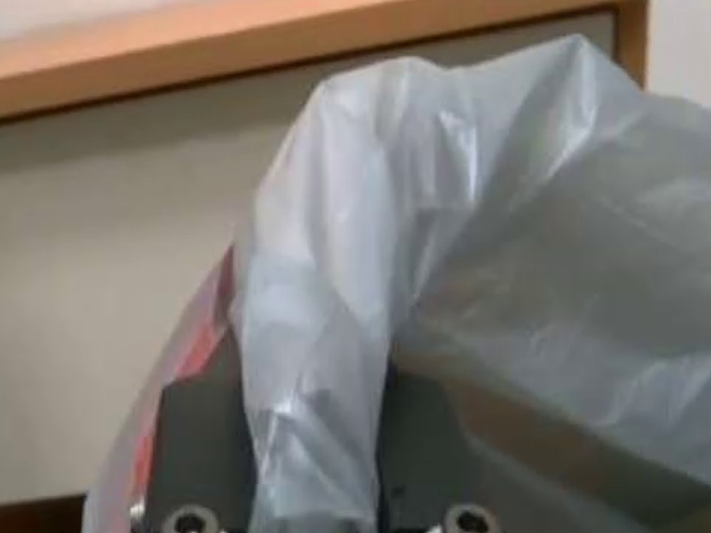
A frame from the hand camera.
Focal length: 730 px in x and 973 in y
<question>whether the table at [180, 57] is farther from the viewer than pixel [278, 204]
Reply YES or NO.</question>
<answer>YES</answer>
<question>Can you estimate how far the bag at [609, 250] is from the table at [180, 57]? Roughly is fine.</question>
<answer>200 millimetres</answer>
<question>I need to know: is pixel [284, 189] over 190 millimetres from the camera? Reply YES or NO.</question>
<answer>NO</answer>
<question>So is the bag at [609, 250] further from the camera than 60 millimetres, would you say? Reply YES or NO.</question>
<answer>YES</answer>
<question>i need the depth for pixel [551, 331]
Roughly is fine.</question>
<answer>142 millimetres</answer>
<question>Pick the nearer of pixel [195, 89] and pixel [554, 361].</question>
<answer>pixel [554, 361]</answer>
